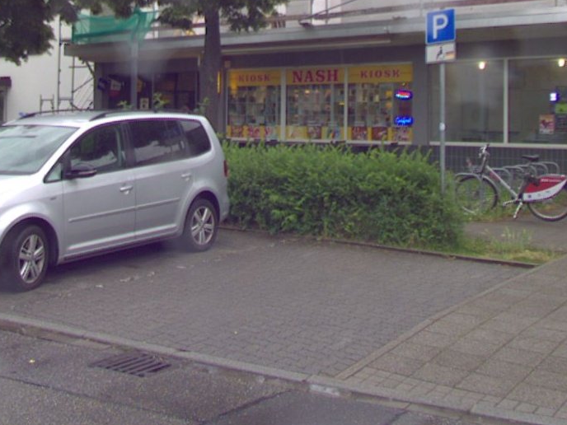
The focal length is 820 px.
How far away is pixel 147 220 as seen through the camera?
8.79m

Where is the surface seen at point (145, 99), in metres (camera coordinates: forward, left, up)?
(26.87, 4.59, 3.63)

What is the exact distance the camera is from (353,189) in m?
10.7

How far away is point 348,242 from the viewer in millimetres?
10518

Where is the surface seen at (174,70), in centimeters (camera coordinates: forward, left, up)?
(2569, 346, 435)

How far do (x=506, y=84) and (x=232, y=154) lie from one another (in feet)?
34.1

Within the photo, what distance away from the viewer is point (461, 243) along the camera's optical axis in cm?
1036

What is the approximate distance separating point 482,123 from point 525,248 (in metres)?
11.3

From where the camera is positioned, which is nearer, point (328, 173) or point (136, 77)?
point (328, 173)

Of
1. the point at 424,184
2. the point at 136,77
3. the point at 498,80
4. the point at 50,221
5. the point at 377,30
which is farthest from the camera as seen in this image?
the point at 498,80

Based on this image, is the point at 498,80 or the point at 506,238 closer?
the point at 506,238

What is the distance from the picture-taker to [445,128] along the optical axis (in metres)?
22.0

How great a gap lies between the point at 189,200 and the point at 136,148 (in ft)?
3.31

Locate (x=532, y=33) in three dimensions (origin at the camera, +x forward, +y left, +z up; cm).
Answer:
(1898, -553, 394)

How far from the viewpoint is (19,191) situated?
24.2 feet

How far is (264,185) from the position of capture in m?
11.2

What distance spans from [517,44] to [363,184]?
36.4ft

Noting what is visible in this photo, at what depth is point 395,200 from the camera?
34.3 ft

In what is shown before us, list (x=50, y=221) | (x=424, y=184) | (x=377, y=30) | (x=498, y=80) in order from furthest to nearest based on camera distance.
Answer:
(x=498, y=80)
(x=377, y=30)
(x=424, y=184)
(x=50, y=221)

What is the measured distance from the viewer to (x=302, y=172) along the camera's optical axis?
1090 cm

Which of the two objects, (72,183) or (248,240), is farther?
(248,240)

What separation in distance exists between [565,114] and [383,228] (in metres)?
11.0

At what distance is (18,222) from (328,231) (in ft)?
15.0
